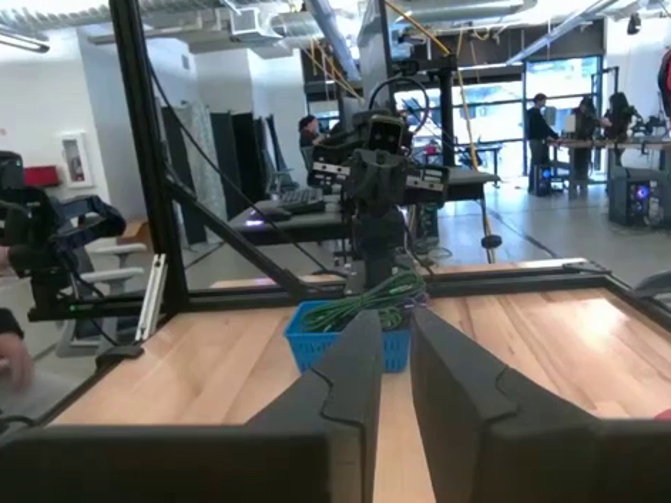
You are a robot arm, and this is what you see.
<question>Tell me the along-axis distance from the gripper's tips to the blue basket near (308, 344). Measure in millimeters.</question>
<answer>Estimated 357 mm.</answer>
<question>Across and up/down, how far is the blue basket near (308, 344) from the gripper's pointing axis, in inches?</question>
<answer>Go 2.5 in left and 9.1 in down.</answer>
